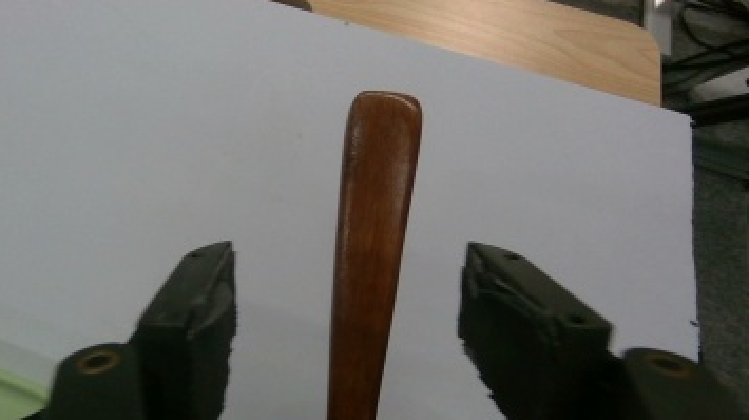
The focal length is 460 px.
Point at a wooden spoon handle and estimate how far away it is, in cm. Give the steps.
Position in the image: (382, 131)
Opposite edges: (334, 295), (393, 302)
Size in pixels = √((393 - 334)² + (302 - 295)²) = 59 px
True size ≈ 1.3 cm
Depth = focal length × true size / size in pixels = 460 × 1.3 / 59 = 10.1 cm
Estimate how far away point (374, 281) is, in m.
0.10
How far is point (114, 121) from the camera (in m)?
0.23
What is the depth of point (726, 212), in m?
1.03
